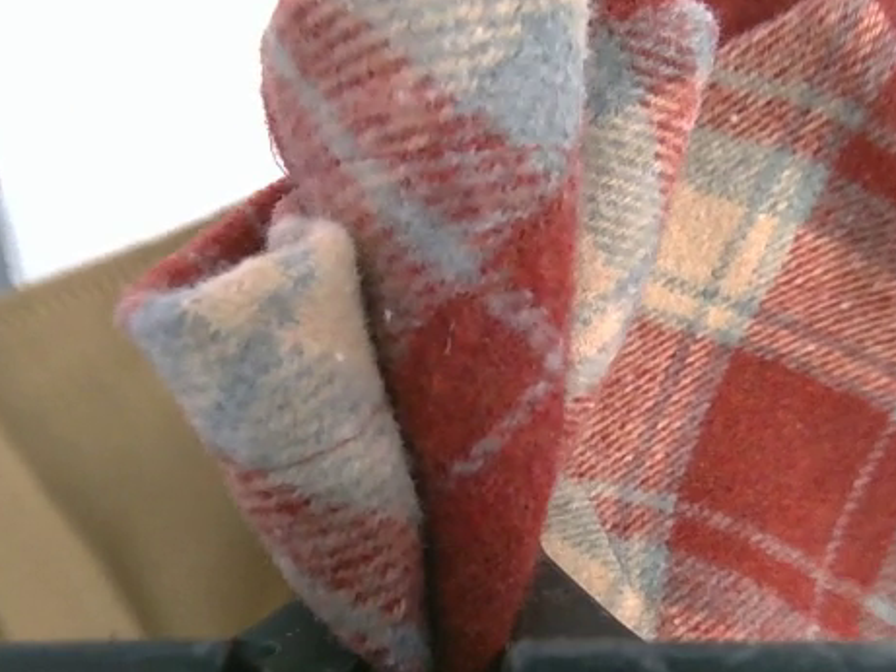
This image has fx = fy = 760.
L/R offset from the jaws to the plaid cloth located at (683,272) = Right 4 centimetres.
the plaid cloth z-depth = 15 centimetres.
